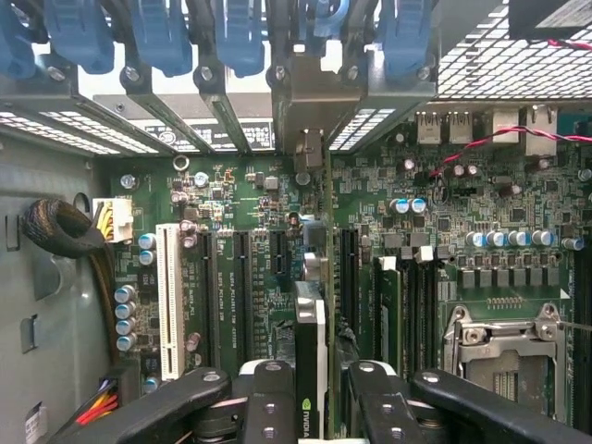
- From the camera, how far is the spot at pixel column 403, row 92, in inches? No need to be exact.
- around 4 in
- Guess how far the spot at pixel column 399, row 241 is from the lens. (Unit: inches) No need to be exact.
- around 8 in
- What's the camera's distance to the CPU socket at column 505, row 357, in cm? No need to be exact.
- around 22 cm
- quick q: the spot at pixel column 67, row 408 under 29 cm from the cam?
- yes
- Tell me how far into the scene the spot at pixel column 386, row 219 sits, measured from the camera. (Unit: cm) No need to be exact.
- around 21 cm
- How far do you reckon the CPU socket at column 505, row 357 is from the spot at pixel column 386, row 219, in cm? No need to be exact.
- around 11 cm
